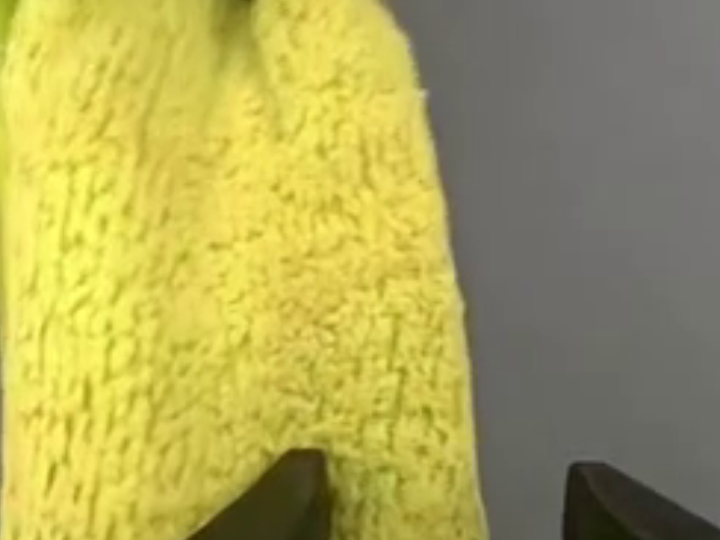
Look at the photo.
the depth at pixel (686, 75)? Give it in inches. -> It's roughly 4.9 inches from the lens.
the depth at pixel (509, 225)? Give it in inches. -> It's roughly 4.6 inches from the lens.
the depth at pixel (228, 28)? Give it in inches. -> It's roughly 4.6 inches from the lens.
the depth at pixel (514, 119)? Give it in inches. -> It's roughly 4.8 inches from the lens.
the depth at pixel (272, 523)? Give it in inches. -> It's roughly 3.4 inches from the lens.
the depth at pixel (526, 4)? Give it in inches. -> It's roughly 5.0 inches from the lens.
